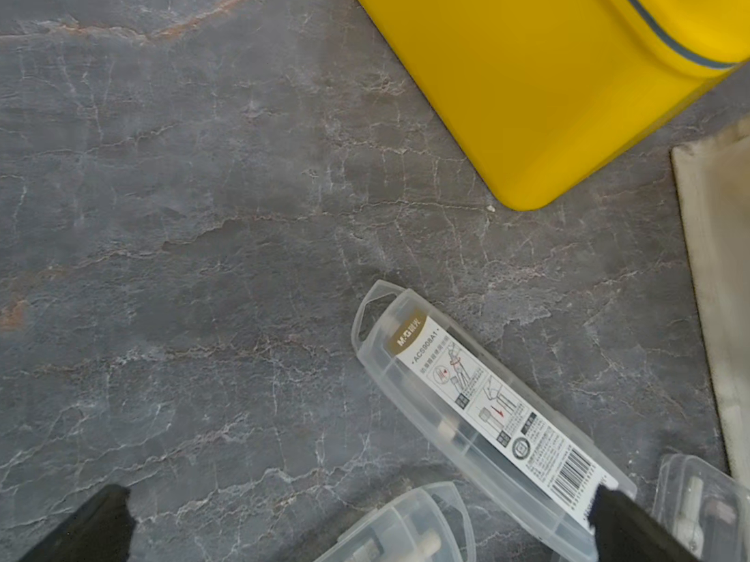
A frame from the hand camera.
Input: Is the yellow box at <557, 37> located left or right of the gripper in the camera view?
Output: right
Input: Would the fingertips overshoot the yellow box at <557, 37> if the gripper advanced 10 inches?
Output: Yes
